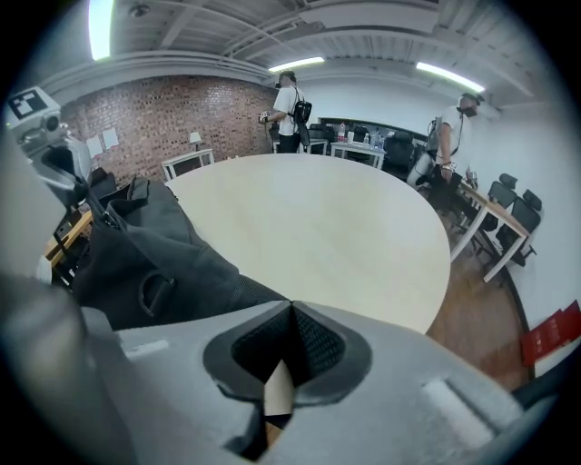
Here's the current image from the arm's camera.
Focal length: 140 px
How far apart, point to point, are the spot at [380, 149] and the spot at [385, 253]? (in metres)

~2.159 metres

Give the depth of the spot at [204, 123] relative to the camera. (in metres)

~2.046 metres

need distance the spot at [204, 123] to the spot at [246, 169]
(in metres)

~2.974 metres

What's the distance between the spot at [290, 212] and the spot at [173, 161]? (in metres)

~2.421 metres

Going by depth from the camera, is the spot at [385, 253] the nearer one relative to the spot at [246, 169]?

Yep

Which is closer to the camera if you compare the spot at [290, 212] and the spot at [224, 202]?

The spot at [290, 212]

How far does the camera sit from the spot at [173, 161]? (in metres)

~1.520 metres

